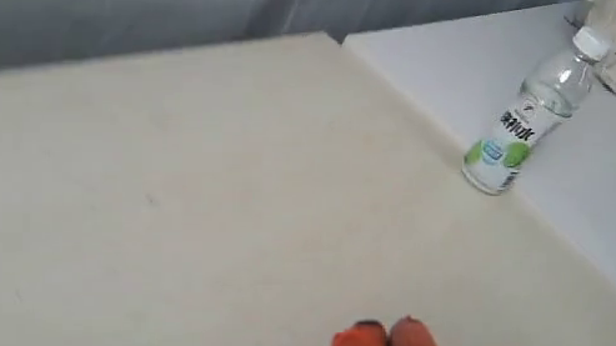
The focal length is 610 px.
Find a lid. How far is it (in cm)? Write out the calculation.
Position in the image: (595, 44)
Opposite edges: (577, 33), (606, 52)
Apparent size = √((606 - 577)² + (52 - 33)²) = 35 px
Actual size ≈ 3.9 cm
Depth = focal length × actual size / apparent size = 610 × 3.9 / 35 = 68.0 cm
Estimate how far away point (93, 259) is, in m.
0.436
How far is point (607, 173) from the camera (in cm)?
103.7
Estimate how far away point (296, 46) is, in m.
0.821
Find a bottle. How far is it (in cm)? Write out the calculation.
Position in the image: (552, 91)
Opposite edges: (472, 184), (602, 35)
Apparent size = √((602 - 472)² + (184 - 35)²) = 198 px
Actual size ≈ 22.4 cm
Depth = focal length × actual size / apparent size = 610 × 22.4 / 198 = 69.0 cm
